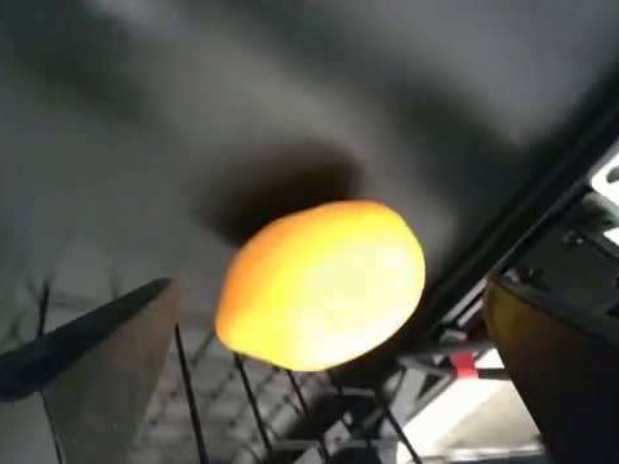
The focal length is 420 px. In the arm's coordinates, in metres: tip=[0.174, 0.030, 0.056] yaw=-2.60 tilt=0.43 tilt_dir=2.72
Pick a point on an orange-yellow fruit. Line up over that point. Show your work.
Orange-yellow fruit: at (324, 279)
Spot straight below the gripper: (315, 230)
Gap right in the picture ≈ 0.000 m
Gap up in the picture ≈ -0.013 m
Picture right, in the arm's axes = (cos(yaw), sin(yaw)) = (cos(-2.60), sin(-2.60)) = (-0.857, -0.516)
Picture up, in the arm's axes = (-sin(yaw), cos(yaw)) = (0.516, -0.857)
Move = gap right × picture right + gap up × picture up = 0.000 × (-0.857, -0.516) + (-0.013) × (0.516, -0.857) = (-0.007, 0.011) m
Goal = tip + move = (0.174, 0.030) + (-0.007, 0.011) = (0.167, 0.041) m
Distance to move = √((-0.007)² + 0.011²) = 0.013 m
Lined up before the move (within 0.02 m)? 0.013 < 0.02, so yes
